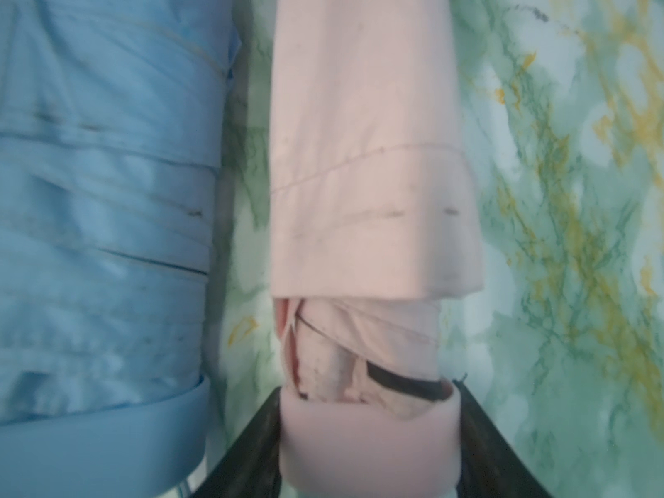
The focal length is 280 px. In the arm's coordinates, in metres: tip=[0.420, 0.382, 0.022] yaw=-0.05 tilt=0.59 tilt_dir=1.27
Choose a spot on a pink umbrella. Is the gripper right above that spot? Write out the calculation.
Pink umbrella: at (374, 344)
Spot straight below the gripper: (359, 402)
Gap right in the picture ≈ -0.001 m
Gap up in the picture ≈ 0.025 m
Picture right, in the arm's axes = (cos(yaw), sin(yaw)) = (cos(-0.05), sin(-0.05)) = (0.999, -0.050)
Picture up, in the arm's axes = (-sin(yaw), cos(yaw)) = (0.050, 0.999)
Move = gap right * picture right + gap up * picture up = -0.001 * (0.999, -0.050) + 0.025 * (0.050, 0.999) = (0.000, 0.025) m
New position = tip + move = (0.420, 0.382) + (0.000, 0.025) = (0.420, 0.407) m
Distance to move = sqrt(0.000^2 + 0.025^2) = 0.025 m
Lined up (within 0.02 m)? 0.025 >= 0.02, so no
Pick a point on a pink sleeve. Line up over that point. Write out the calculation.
Pink sleeve: at (374, 173)
Spot straight below the gripper: (359, 402)
Gap right in the picture ≈ -0.002 m
Gap up in the picture ≈ 0.063 m
Picture right, in the arm's axes = (cos(yaw), sin(yaw)) = (cos(-0.05), sin(-0.05)) = (0.999, -0.050)
Picture up, in the arm's axes = (-sin(yaw), cos(yaw)) = (0.050, 0.999)
Move = gap right * picture right + gap up * picture up = -0.002 * (0.999, -0.050) + 0.063 * (0.050, 0.999) = (0.001, 0.063) m
New position = tip + move = (0.420, 0.382) + (0.001, 0.063) = (0.421, 0.445) m
Distance to move = sqrt(0.001^2 + 0.063^2) = 0.063 m
Already lined up (within 0.02 m)? 0.063 >= 0.02, so no
